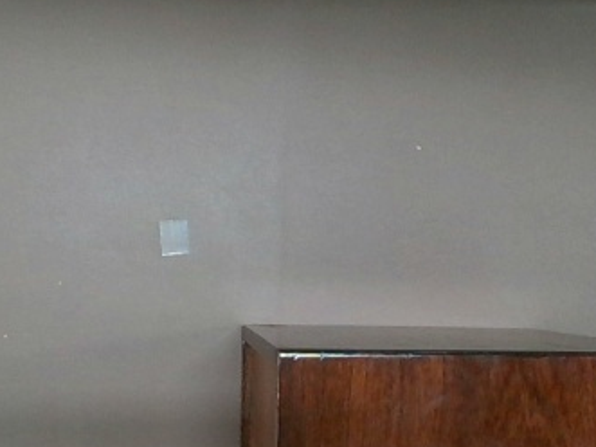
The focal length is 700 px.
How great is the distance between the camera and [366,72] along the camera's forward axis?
640 millimetres

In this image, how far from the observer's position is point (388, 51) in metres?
0.645

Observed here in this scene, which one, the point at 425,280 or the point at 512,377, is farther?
the point at 425,280

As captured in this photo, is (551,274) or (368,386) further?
(551,274)

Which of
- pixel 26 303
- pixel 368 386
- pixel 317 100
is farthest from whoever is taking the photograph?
pixel 317 100

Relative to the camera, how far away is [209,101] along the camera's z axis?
24.02 inches

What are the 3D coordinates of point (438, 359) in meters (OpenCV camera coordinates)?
(0.079, 0.078, 0.412)

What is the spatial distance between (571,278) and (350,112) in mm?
248

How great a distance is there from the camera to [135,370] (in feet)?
1.900

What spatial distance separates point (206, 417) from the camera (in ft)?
1.926

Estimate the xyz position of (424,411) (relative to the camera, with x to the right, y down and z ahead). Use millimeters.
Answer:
(71, 108, 408)

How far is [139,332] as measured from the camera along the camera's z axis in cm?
58.2

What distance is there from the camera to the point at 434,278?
2.090ft

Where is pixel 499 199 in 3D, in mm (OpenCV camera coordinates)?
(176, -21, 655)

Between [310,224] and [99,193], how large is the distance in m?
0.185

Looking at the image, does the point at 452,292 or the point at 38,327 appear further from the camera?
the point at 452,292

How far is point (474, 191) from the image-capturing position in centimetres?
65.1

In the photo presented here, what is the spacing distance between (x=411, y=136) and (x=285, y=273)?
0.166 m

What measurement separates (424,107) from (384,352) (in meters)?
0.302

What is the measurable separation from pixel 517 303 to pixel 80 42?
0.448m

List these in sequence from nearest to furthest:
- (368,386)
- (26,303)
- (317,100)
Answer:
(368,386) → (26,303) → (317,100)

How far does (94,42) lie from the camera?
1.949ft

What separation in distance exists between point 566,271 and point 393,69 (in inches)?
9.34
